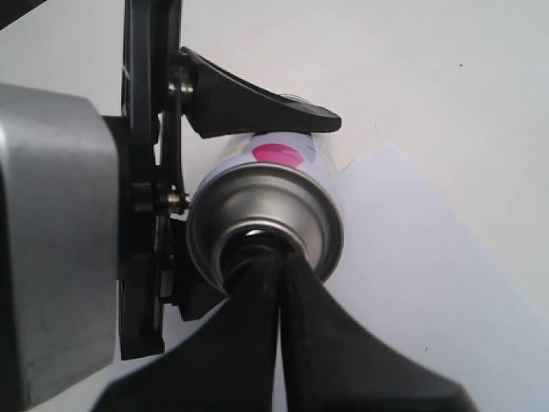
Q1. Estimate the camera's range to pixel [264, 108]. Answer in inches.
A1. 7 inches.

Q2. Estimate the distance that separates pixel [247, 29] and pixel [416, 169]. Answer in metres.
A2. 0.24 metres.

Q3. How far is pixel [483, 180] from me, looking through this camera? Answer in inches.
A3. 10 inches.

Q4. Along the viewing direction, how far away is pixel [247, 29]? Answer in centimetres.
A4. 41 centimetres.

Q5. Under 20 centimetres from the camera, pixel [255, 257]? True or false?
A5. True.

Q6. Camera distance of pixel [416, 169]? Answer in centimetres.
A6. 26 centimetres.

